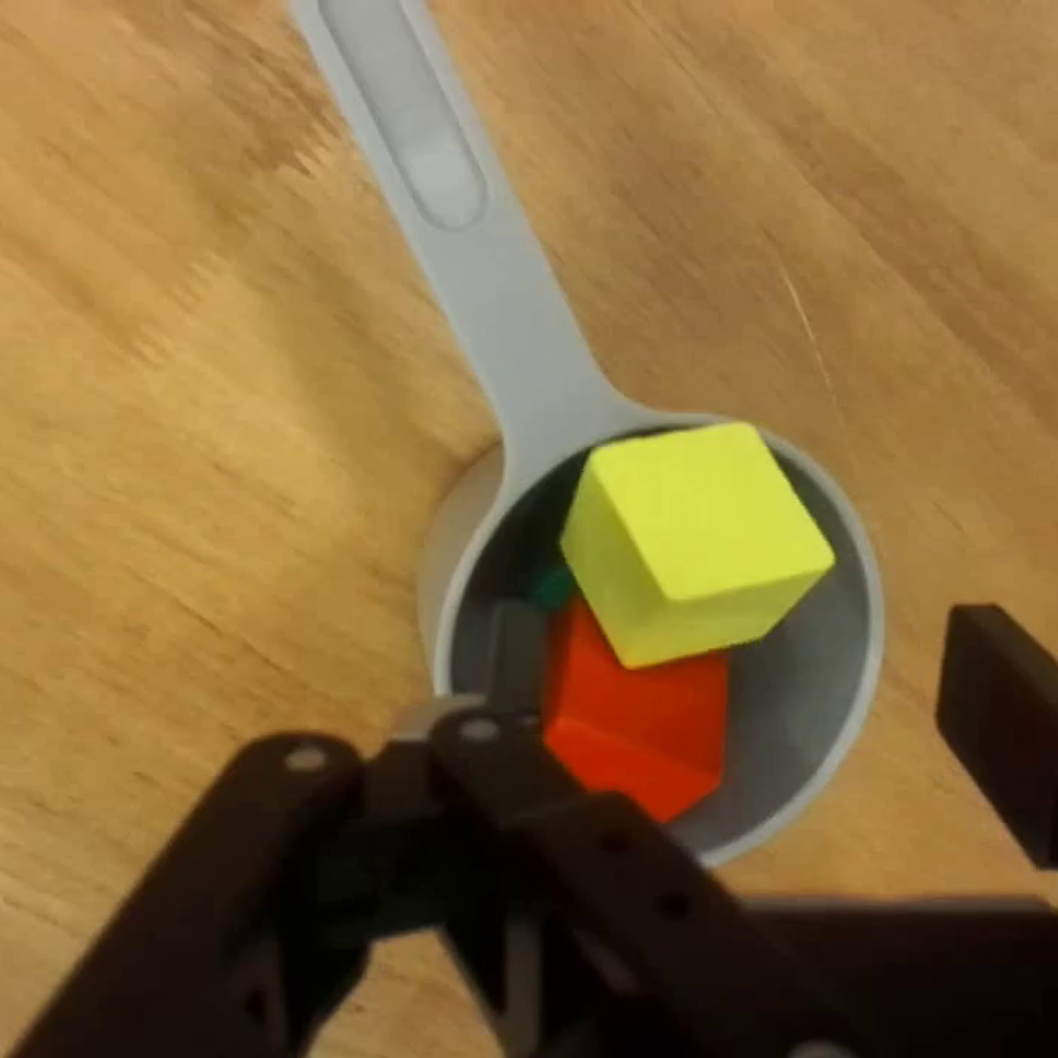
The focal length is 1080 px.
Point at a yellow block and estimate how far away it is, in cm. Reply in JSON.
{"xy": [697, 548], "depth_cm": 17.0}
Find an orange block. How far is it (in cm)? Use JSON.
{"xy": [632, 717], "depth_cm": 18.9}
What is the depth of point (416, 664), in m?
0.24
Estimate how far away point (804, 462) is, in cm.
19.0
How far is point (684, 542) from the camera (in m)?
0.17
